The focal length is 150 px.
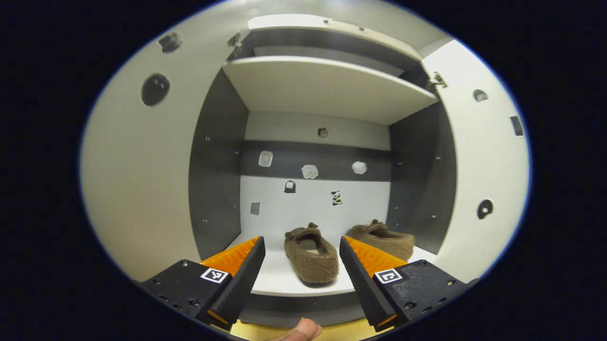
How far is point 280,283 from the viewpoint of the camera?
19.8cm

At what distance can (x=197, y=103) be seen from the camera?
14.6 centimetres

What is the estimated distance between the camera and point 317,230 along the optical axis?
0.977 ft

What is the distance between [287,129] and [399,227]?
1.627ft

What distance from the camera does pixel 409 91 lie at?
235mm

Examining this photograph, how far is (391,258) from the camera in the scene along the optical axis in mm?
84

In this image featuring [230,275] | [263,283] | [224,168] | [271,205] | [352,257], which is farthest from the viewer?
[271,205]

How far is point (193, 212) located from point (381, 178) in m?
0.514

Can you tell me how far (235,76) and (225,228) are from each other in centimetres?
39.9

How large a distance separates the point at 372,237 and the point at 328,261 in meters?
0.161

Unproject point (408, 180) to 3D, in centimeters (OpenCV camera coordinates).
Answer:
(30.9, 2.2, 36.8)

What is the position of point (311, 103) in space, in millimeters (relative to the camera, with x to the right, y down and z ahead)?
(25, -222, 376)

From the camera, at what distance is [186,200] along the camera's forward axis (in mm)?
147

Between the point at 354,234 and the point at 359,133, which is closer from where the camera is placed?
the point at 354,234

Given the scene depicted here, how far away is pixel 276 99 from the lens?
0.360m

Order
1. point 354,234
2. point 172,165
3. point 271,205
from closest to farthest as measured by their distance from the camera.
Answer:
1. point 172,165
2. point 354,234
3. point 271,205

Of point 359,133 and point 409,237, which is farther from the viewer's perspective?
point 359,133

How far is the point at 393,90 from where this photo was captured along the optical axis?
249 millimetres

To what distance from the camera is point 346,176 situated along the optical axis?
0.448 m

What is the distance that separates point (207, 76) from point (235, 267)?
25.9 centimetres

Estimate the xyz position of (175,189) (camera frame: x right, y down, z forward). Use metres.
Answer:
(-0.145, 0.020, 0.127)

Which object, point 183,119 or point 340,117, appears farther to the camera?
point 340,117

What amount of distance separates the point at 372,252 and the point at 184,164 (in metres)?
0.225
